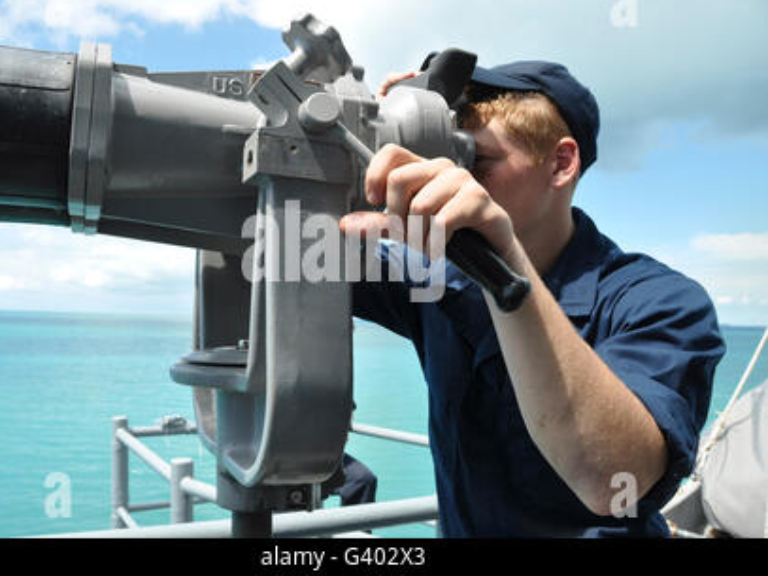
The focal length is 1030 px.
[request] I'd like the distance from the camera to the binocular lens barrel near (4, 129).
A: 101.2cm
B: 182.3cm
[reply] A: 101.2cm
[request] Can you tell me whether the navy blue cap or the large binoculars is closer to the camera?
A: the navy blue cap
B: the large binoculars
[reply] B: the large binoculars
